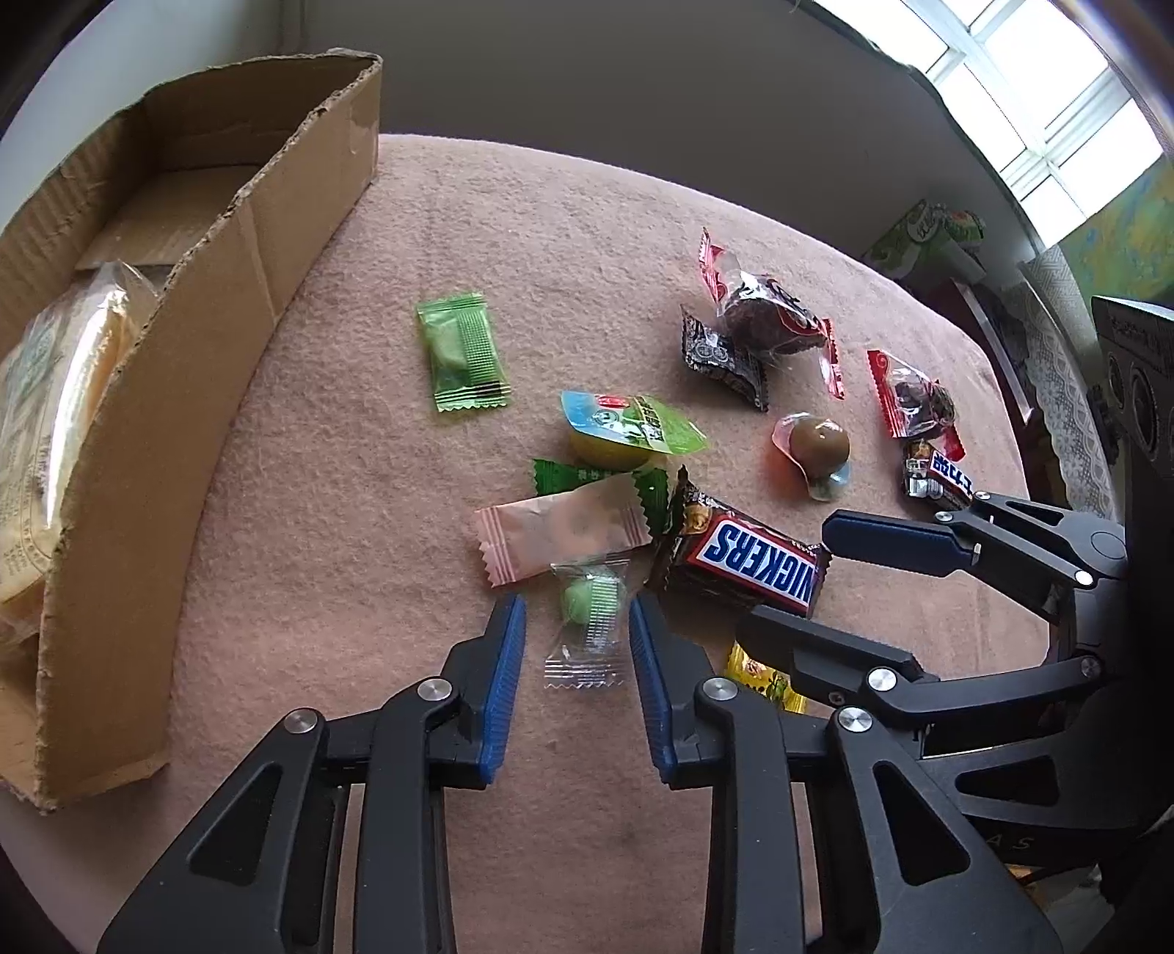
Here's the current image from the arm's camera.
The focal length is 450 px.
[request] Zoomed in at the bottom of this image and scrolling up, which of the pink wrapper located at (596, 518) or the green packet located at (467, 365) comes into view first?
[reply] The pink wrapper
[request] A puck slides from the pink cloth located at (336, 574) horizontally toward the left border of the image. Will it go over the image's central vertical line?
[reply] No
